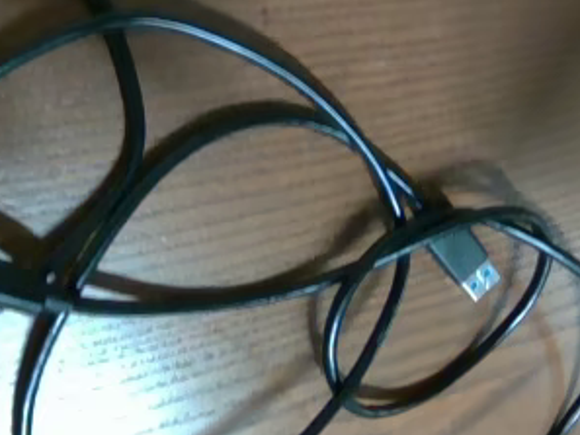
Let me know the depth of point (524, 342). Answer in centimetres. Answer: I'd estimate 25.1 cm.
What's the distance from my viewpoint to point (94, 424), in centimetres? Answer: Depth: 17.0 cm.
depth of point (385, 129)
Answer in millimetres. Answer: Approximately 195 mm.
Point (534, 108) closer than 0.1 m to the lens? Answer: no
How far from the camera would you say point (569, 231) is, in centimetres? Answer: Depth: 24.7 cm.
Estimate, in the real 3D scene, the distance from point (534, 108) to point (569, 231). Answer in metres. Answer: It comes to 0.054 m.
